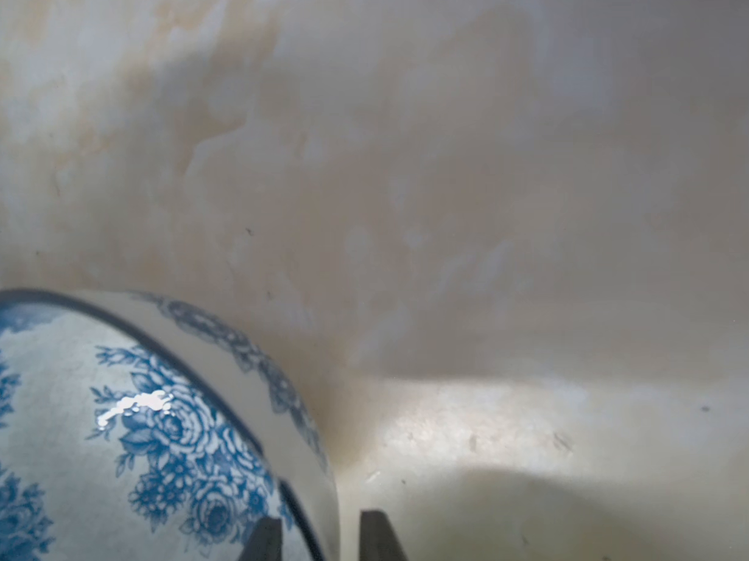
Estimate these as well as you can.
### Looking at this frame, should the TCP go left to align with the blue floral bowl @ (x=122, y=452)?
yep

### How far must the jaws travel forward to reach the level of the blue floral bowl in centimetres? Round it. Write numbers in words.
three centimetres

